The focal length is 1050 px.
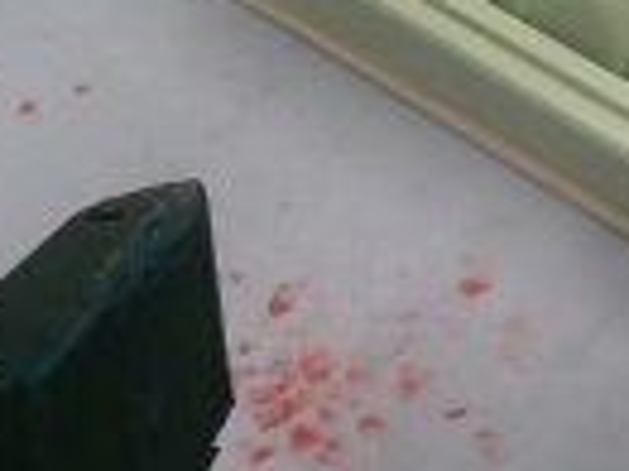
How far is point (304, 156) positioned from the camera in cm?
18.7

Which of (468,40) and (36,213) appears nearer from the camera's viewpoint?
(468,40)

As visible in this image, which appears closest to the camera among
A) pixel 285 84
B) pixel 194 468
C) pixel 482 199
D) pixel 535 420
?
pixel 194 468

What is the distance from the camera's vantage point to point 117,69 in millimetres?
221

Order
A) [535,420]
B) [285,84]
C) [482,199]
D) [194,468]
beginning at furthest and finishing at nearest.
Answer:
1. [285,84]
2. [482,199]
3. [535,420]
4. [194,468]

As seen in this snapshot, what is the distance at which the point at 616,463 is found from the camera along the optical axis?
13.2 centimetres

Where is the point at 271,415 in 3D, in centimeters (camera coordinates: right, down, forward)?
(-0.6, 2.7, 15.9)

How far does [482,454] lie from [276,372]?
0.037m

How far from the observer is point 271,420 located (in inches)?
6.26

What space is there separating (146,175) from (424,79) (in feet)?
0.190

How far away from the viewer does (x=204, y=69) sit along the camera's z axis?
0.691 feet

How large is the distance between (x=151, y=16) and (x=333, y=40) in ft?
0.164

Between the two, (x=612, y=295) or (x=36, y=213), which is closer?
(x=612, y=295)

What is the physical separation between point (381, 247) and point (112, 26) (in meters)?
0.091

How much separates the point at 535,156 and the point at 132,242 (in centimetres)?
7.7

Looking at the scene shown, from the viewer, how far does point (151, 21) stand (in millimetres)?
225

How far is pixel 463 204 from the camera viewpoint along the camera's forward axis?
166mm

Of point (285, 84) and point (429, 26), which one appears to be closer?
point (429, 26)

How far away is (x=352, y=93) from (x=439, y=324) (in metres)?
0.053

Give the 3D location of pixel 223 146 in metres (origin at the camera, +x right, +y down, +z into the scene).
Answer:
(-0.015, -0.016, 0.197)

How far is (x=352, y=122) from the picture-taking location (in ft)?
0.612

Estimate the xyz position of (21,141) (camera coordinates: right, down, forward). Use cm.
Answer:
(-5.5, -1.8, 22.0)

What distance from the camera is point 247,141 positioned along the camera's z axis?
195 millimetres
